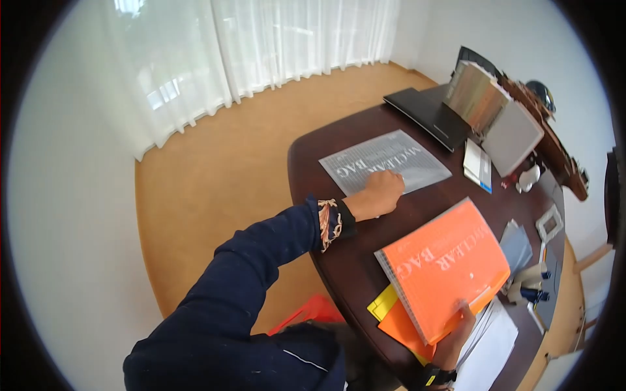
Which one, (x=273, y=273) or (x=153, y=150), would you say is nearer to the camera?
(x=273, y=273)

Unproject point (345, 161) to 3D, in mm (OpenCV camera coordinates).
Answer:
(79, -98, 526)

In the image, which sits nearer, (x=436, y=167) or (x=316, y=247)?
(x=316, y=247)

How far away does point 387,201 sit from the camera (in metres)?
0.39

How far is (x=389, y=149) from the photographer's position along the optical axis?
0.56 m

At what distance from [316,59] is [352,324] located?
2754 millimetres

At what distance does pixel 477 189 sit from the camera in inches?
19.72

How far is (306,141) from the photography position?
0.58 metres

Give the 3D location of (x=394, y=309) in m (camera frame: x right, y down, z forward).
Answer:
(0.161, 0.226, 0.341)

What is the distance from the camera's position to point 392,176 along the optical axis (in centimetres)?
40.2

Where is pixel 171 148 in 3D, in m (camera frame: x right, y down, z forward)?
(-1.470, -0.509, 1.628)

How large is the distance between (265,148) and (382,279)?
1.57 metres

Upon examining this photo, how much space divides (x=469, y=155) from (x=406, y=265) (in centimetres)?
52.2

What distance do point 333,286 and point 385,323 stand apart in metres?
0.14

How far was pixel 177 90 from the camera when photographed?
5.028 ft

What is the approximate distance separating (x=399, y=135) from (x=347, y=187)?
28.3cm

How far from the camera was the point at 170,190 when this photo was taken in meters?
1.26

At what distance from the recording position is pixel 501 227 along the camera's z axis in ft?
1.43

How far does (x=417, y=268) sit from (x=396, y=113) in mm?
567

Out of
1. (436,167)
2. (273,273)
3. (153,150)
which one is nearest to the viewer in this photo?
(273,273)

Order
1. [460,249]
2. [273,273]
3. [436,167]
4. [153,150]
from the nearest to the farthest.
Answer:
1. [273,273]
2. [460,249]
3. [436,167]
4. [153,150]

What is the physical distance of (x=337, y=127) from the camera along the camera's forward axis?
619mm

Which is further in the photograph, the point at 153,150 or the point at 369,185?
the point at 153,150
